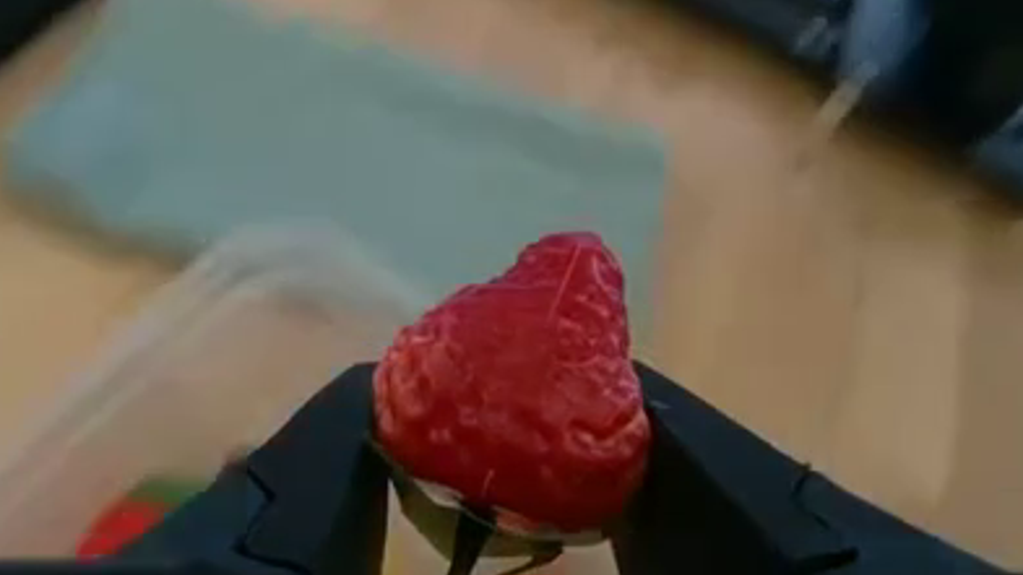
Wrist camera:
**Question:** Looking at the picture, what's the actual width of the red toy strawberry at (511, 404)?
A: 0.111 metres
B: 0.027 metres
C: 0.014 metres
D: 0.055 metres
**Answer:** B: 0.027 metres

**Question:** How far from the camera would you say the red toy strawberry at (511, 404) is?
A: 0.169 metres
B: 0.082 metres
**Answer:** B: 0.082 metres

